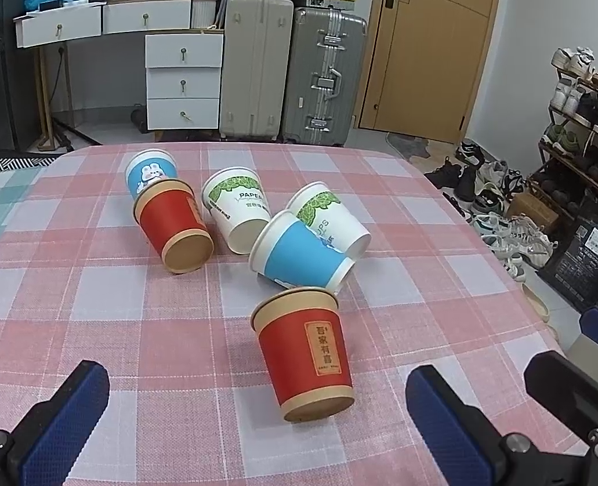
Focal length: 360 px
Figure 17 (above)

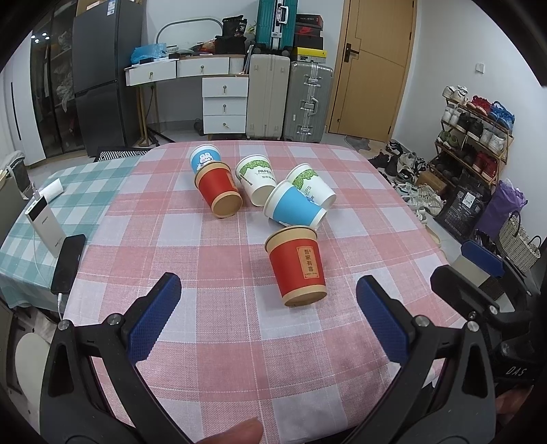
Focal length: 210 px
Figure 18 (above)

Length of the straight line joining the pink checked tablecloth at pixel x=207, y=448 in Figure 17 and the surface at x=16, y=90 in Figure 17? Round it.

Around 209 cm

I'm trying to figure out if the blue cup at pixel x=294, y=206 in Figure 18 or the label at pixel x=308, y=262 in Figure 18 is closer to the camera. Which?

The label

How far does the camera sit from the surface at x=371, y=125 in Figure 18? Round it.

Around 256 cm

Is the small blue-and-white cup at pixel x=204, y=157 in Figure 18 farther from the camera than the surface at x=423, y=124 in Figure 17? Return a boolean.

False

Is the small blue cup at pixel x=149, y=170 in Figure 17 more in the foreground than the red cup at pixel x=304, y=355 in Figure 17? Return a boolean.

False

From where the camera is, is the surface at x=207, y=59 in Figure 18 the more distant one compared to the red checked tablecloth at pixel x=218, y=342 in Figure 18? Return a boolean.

True

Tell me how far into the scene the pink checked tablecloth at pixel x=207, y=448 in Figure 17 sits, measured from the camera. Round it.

Around 22 cm

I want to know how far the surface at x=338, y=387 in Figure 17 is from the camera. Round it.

Around 23 cm

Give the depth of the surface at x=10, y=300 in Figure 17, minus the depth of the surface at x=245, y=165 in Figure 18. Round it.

-12 cm

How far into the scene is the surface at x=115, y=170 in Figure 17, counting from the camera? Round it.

Around 53 cm

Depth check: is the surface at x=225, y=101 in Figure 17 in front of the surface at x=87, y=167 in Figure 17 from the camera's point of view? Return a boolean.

False

